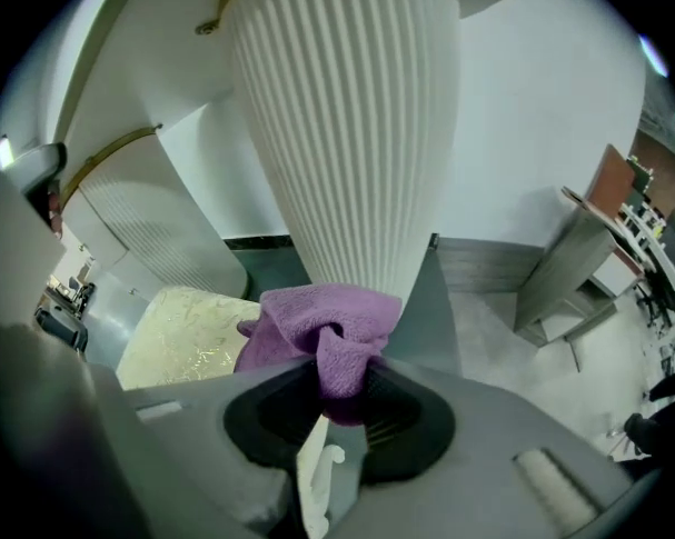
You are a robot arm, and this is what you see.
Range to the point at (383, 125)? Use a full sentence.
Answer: Judging by eye, the point at (383, 125) is 0.105 m from the camera.
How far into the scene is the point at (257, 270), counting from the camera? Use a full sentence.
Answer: The point at (257, 270) has a depth from the camera of 0.814 m.
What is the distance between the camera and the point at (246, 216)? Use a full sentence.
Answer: The point at (246, 216) lies at roughly 0.755 m from the camera.
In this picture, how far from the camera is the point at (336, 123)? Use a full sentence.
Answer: The range from the camera to the point at (336, 123) is 0.109 m.
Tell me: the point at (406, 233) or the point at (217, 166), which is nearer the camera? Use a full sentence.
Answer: Of the point at (217, 166) and the point at (406, 233), the one nearer the lens is the point at (406, 233).
